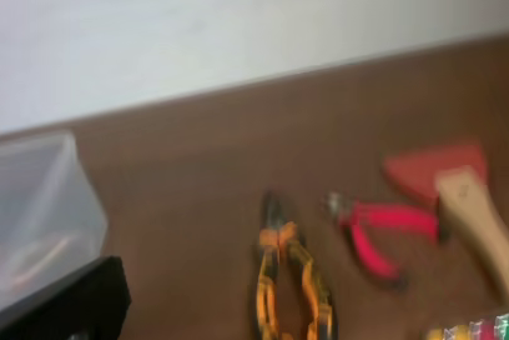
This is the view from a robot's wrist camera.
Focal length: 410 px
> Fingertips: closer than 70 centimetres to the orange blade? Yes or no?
Yes.
